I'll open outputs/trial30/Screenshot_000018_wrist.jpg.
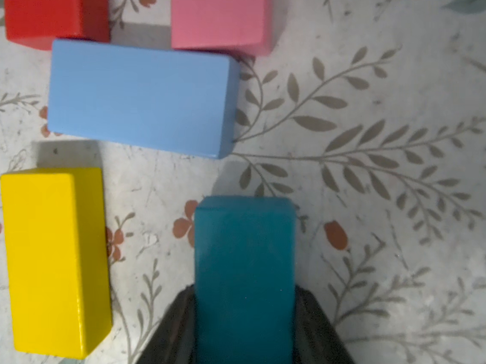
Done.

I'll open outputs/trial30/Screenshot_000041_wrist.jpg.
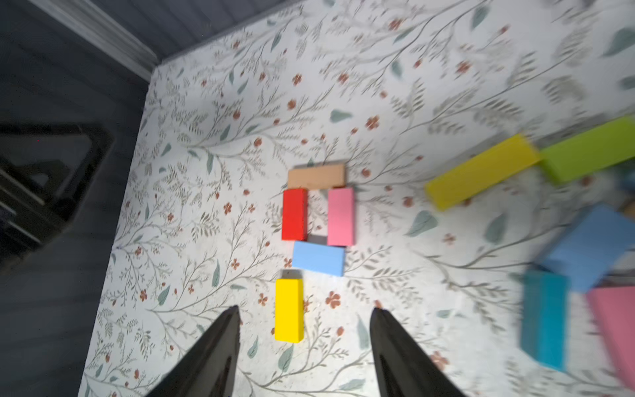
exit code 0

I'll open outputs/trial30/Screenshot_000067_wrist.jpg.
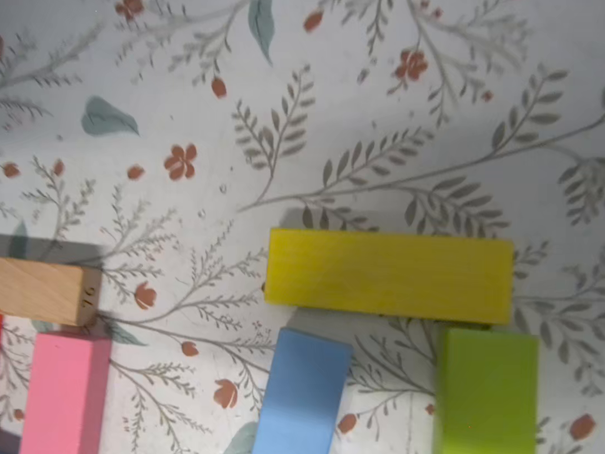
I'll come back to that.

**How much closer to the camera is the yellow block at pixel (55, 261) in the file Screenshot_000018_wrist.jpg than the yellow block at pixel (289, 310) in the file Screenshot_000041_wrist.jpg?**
15.4 centimeters

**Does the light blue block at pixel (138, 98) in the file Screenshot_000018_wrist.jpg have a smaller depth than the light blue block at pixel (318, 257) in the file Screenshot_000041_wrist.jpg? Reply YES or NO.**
YES

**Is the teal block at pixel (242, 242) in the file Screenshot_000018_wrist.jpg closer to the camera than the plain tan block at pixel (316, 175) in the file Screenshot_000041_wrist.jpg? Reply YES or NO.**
YES

